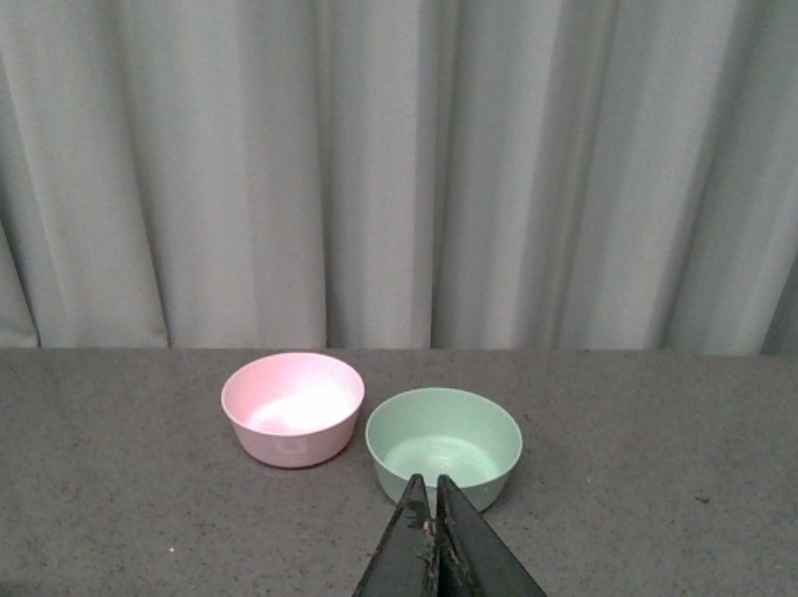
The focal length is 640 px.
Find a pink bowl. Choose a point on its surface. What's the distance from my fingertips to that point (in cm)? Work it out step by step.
Where the fingertips would meet: pixel (411, 491), depth ≈ 10.0 cm
Pink bowl: pixel (289, 405), depth ≈ 59.5 cm
Forward = object depth - fingertip depth = 59.5 - 10.0 = 49.5 cm
Right of the fingertips ≈ -7.4 cm
Down from the fingertips ≈ 3.1 cm
Total distance = √(forward² + right² + down²) = √(49.5² + (-7.4)² + 3.1²) = 50.1 cm
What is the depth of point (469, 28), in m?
0.570
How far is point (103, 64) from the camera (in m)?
0.541
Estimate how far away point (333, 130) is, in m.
0.607
